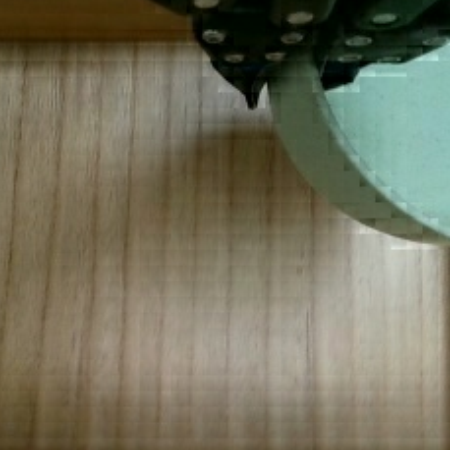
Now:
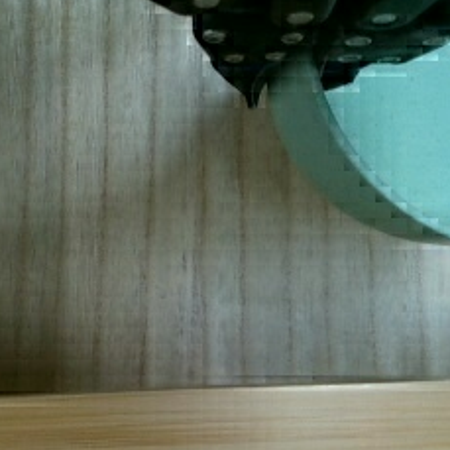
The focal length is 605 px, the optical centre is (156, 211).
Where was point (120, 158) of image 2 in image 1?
[24, 251]
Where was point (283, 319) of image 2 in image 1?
[155, 396]
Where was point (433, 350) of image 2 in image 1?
[277, 427]
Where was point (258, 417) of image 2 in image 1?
out of view
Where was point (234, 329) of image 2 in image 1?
[113, 403]
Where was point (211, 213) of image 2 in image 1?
[99, 302]
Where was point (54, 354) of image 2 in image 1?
out of view
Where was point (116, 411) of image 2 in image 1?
out of view
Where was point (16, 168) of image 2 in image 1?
out of view
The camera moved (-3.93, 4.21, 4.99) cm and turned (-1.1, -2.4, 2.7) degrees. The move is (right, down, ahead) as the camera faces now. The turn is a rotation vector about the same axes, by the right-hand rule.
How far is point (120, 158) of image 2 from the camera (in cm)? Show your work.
Same point in image 1: (24, 251)
Lens distortion: small
Without the rotation = (24, 251) rotated by (1.1, 2.4, -2.7) degrees = (52, 245)
Shift in y = 245 - 158 = 87 px
Pixels from centre = 245 - 211 = 34 px
Depth = (focal length * move down - pixels from centre * move ahead) / shift = (605 * 4.21 - 34 * 4.99) / 87 = (2547.05 - 169.66) / 87 = 2377.39 / 87 = 27.3 cm
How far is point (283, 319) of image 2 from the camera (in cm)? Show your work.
Same point in image 1: (155, 396)
Lens distortion: small
Without the rotation = (155, 396) rotated by (1.1, 2.4, -2.7) degrees = (189, 383)
Shift in x = 189 - 283 = -94 px
Pixels from centre = 189 - 156 = 33 px
Depth = (focal length * move right - pixels from centre * move ahead) / shift = (605 * (-3.93) - 33 * 4.99) / (-94) = (-2377.65 - 164.67) / (-94) = -2542.32 / (-94) = 27.0 cm
